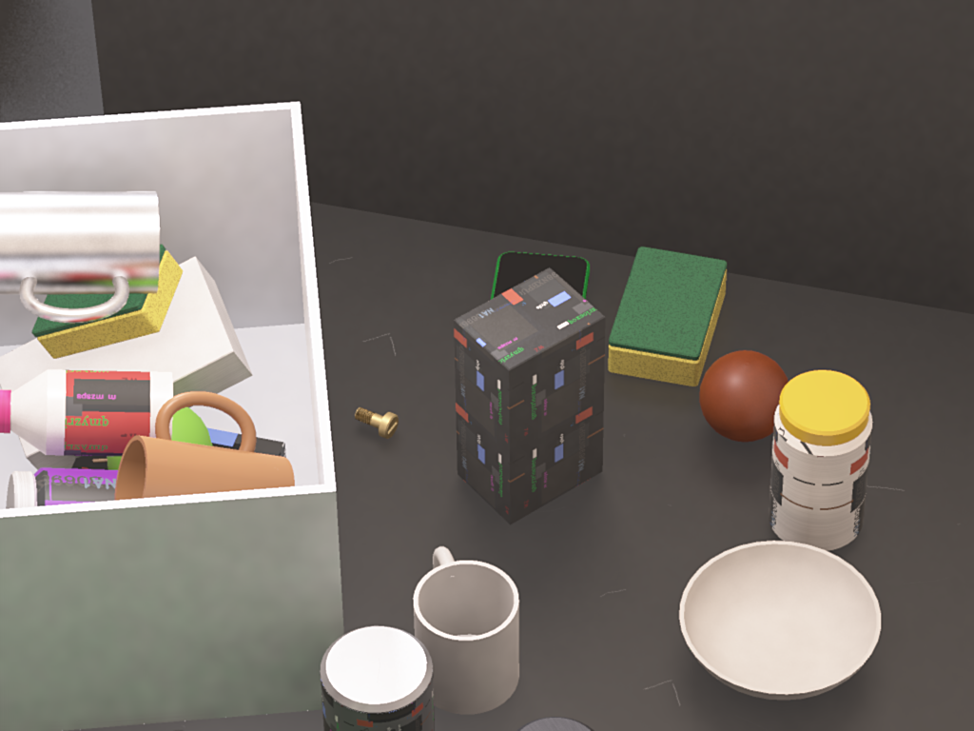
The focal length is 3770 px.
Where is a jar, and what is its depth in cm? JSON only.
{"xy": [820, 460], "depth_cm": 261.5}
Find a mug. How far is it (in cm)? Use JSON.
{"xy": [78, 248], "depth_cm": 262.2}
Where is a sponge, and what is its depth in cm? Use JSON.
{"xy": [667, 316], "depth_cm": 281.0}
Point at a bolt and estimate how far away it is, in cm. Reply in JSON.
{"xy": [379, 422], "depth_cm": 276.6}
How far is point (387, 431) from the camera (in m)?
2.761
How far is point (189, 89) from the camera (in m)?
3.244
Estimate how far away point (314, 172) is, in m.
3.276
